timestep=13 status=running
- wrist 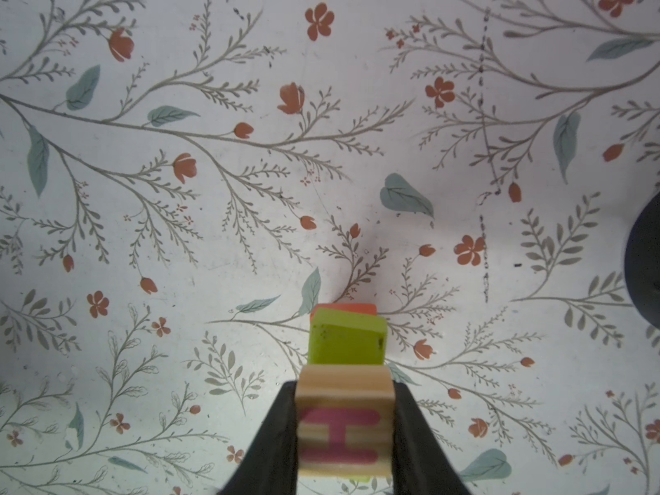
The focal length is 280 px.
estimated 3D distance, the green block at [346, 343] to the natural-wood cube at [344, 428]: 27 mm
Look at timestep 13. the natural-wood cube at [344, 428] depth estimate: 85 mm
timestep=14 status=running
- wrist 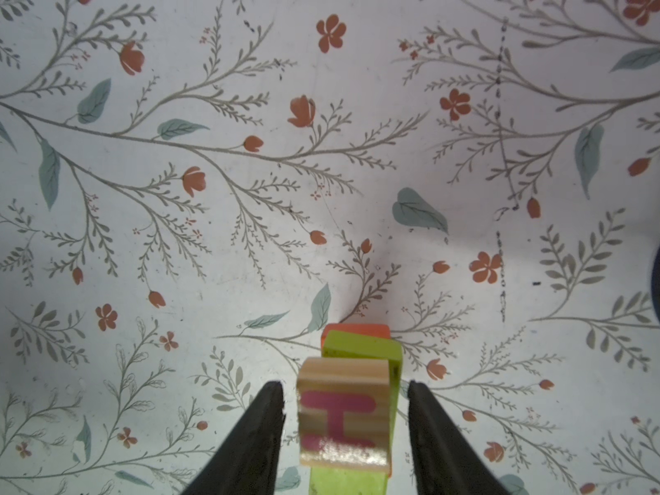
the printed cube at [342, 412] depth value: 88 mm
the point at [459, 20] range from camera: 132 mm
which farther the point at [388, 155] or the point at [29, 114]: the point at [29, 114]
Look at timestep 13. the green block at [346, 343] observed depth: 106 mm
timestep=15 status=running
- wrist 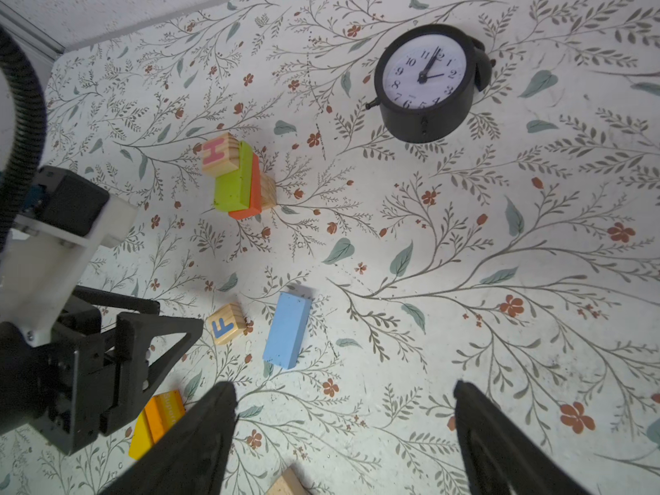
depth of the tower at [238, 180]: 258 mm
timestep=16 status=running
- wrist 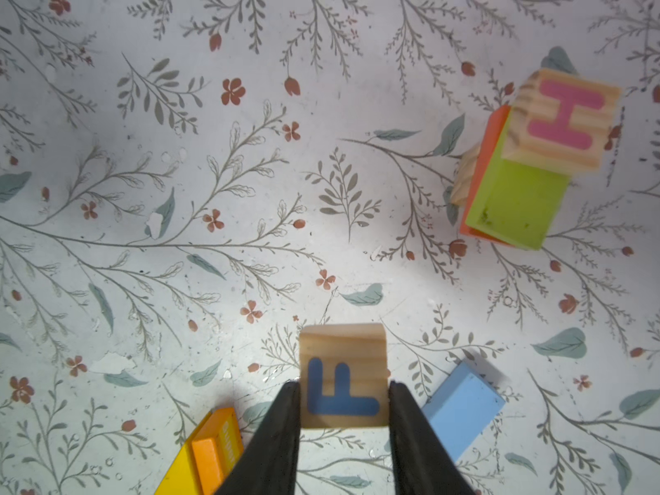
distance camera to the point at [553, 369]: 174 mm
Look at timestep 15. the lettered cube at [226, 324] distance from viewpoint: 286 mm
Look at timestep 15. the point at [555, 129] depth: 219 mm
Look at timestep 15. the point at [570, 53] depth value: 225 mm
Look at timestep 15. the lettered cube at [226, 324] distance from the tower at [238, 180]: 135 mm
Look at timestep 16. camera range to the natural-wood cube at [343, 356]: 92 mm
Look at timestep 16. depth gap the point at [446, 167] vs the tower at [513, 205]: 61 mm
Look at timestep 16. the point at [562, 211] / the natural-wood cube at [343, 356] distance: 169 mm
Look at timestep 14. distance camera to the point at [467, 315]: 150 mm
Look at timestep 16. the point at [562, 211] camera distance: 165 mm
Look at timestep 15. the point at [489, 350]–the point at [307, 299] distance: 157 mm
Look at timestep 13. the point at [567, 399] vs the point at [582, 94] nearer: the point at [582, 94]
